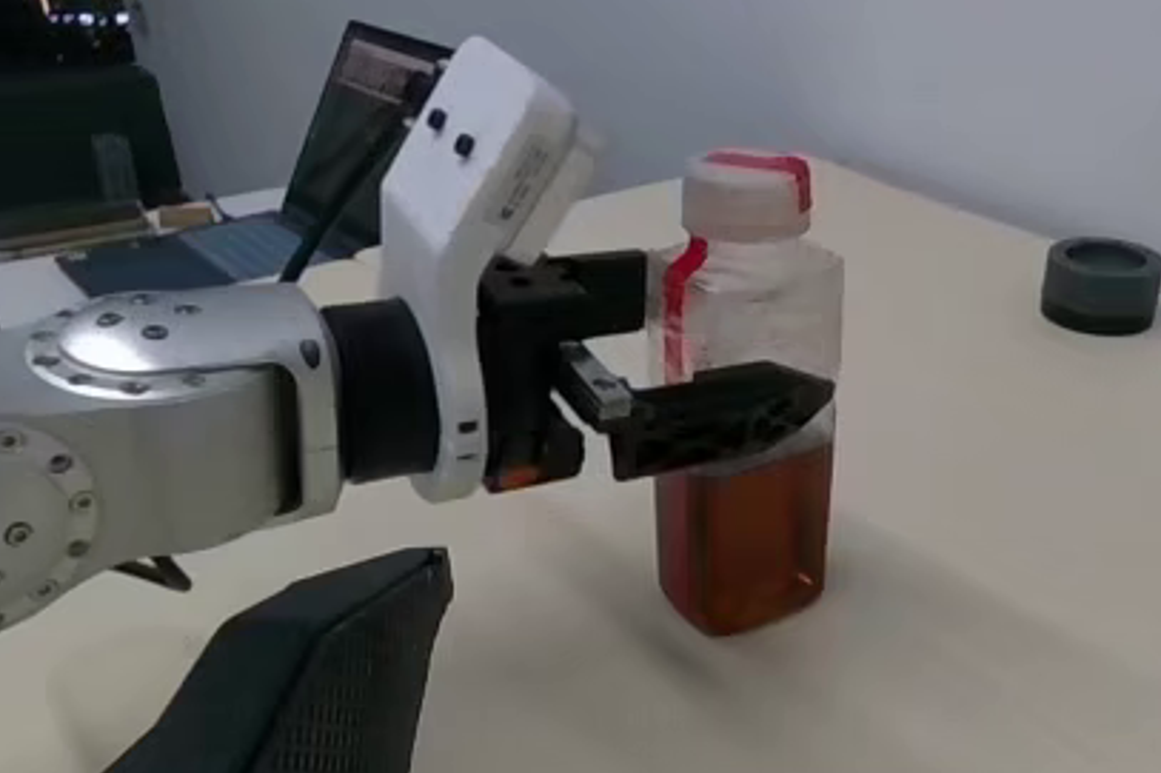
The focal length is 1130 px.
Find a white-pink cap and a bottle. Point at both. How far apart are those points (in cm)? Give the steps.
White-pink cap: pixel (745, 198), depth: about 30.1 cm
Bottle: pixel (745, 292), depth: about 31.1 cm
Offset across the image: about 2.4 cm
Depth offset = 31.1 - 30.1 = 1.0 cm
Straight-line distance = sqrt(offset across the image^2 + depth offset^2) = sqrt(2.4^2 + 1.0^2) = 2.6 cm
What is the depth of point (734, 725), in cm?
35.4
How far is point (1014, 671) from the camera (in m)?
0.373
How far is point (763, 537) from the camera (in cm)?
36.7
